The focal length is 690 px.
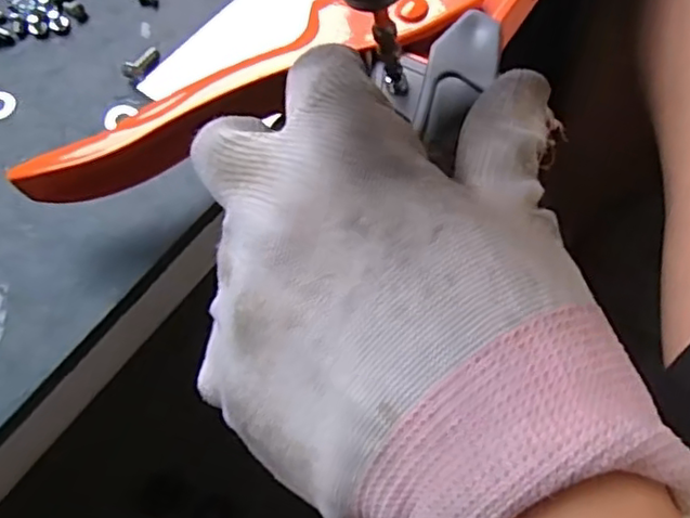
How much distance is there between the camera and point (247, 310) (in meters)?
0.15

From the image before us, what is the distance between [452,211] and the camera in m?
0.14

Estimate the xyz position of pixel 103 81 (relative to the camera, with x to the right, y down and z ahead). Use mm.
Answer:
(-92, -68, 266)

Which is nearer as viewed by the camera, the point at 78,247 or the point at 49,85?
the point at 78,247

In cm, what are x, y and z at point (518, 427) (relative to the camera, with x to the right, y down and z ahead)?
(3.1, 3.0, 12.2)

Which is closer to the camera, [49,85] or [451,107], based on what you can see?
[451,107]

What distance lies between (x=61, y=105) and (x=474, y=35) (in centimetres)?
15.8

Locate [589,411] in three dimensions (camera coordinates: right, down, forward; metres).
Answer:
(0.044, 0.027, 0.121)

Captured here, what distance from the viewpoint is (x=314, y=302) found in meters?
0.14

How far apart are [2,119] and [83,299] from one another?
0.08m

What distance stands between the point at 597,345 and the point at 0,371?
18.5cm

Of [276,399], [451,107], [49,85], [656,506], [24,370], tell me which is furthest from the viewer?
[49,85]

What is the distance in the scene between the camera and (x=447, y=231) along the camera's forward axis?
0.14 m

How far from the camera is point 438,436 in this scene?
128 millimetres

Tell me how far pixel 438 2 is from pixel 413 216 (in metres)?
0.11

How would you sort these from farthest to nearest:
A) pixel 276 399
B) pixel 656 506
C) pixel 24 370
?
pixel 24 370, pixel 276 399, pixel 656 506

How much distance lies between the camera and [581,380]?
125mm

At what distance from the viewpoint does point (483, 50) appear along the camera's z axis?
19.9 cm

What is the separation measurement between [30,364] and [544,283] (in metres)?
0.17

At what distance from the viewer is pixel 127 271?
0.24 meters

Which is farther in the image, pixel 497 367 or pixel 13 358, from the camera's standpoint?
pixel 13 358

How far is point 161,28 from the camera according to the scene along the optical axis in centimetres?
27.6
